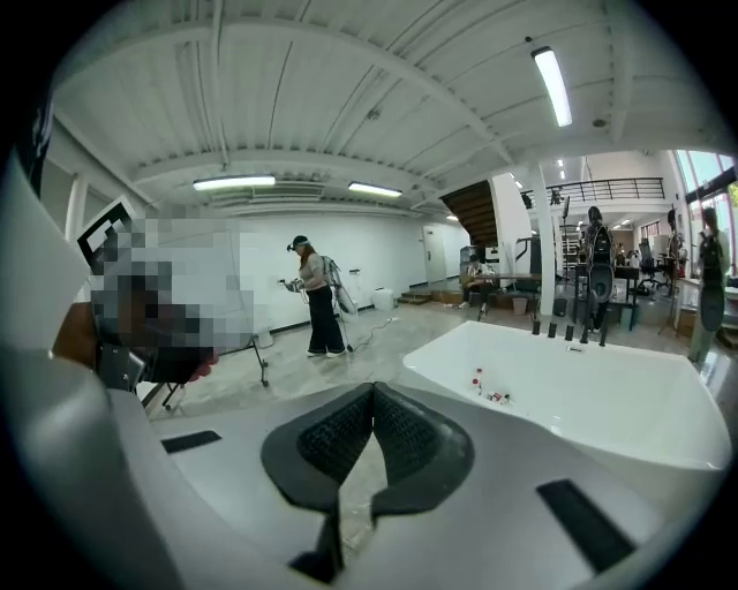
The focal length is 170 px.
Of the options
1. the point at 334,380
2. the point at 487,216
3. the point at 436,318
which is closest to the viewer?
the point at 334,380

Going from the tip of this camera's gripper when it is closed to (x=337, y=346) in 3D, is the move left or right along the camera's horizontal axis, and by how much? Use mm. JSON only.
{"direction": "left", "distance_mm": 458}

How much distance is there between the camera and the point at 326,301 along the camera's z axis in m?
2.053

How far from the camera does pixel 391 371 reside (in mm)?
1743

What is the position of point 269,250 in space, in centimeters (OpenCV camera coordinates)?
(-221.2, -99.8, 334.1)

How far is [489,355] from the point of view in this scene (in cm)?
106.8

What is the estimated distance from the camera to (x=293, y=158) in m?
2.005

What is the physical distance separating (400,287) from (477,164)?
12.305 ft

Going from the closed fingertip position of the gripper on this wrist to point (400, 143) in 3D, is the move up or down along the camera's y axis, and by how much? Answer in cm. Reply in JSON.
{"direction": "up", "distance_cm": 249.5}

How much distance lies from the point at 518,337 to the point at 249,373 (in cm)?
277.9

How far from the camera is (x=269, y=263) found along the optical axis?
11.014 feet

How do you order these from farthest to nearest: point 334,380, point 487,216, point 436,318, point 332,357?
point 487,216, point 436,318, point 332,357, point 334,380

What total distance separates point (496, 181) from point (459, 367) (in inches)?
162.08

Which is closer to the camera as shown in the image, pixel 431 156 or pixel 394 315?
pixel 431 156

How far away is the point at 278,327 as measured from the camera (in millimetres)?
3511

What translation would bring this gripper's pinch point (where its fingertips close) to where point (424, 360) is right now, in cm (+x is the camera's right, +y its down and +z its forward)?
(29.9, 30.1, 82.5)

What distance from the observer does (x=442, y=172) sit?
10.481ft

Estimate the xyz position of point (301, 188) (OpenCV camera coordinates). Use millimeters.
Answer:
(-1358, -2075, 2871)

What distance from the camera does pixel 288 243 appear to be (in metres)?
3.562

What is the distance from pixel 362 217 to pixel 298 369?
405.1 cm

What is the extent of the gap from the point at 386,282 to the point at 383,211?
199.8 cm

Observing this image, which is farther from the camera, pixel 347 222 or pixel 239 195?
pixel 347 222

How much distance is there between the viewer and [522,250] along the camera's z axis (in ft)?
9.457

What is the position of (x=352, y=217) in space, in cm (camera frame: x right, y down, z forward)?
(-54.7, -211.9, 435.3)

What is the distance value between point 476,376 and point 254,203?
424.4cm

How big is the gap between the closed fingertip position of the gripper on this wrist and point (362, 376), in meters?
1.796

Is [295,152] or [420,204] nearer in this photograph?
[295,152]
